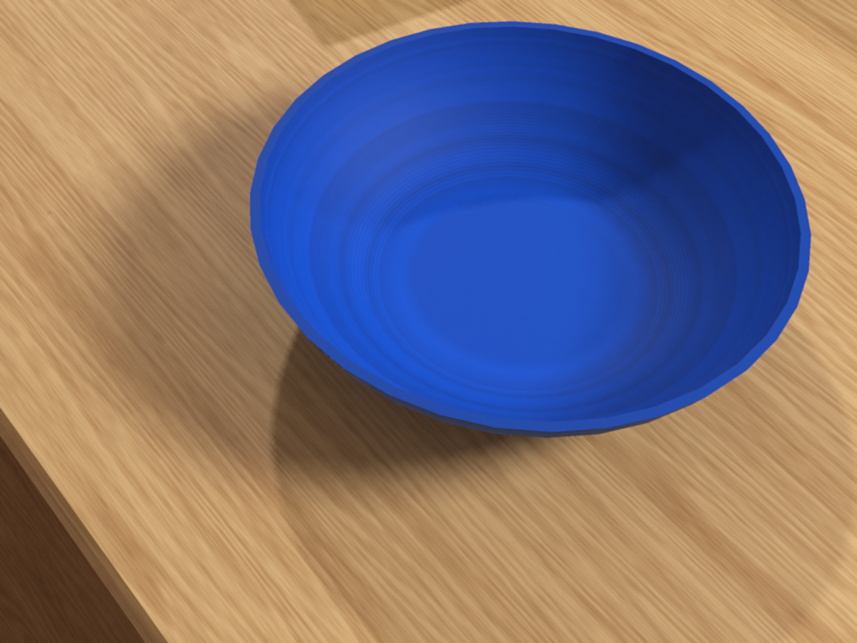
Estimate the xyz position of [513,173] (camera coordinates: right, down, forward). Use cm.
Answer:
(3.0, -5.2, 40.5)

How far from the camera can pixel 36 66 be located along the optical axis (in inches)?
17.29

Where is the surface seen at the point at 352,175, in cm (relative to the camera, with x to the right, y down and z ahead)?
(-2.5, -4.8, 38.6)

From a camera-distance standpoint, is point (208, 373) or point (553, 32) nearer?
point (208, 373)

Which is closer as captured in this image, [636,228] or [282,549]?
[282,549]

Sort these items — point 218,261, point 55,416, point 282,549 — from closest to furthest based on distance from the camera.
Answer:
point 282,549
point 55,416
point 218,261

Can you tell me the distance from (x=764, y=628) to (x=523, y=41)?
8.16 inches

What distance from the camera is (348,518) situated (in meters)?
0.33

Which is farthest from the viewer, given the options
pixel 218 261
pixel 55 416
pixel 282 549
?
pixel 218 261

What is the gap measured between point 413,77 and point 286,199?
0.230 ft

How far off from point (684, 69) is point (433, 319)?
4.70 inches

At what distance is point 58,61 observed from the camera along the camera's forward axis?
44.2 cm

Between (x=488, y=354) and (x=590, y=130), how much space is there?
9.7 centimetres

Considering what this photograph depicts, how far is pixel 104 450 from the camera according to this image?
0.34m

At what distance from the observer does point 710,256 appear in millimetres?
371

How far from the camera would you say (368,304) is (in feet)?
1.19

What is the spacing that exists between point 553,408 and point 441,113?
0.397ft

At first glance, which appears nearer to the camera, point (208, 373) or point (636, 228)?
point (208, 373)

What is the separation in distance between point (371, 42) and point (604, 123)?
0.349 ft

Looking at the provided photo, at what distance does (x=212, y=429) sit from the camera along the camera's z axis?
342 mm

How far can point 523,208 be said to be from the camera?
1.300 feet

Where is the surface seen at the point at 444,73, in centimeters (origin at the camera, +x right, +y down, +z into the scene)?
(0.6, -8.5, 40.0)

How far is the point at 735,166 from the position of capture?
14.79 inches
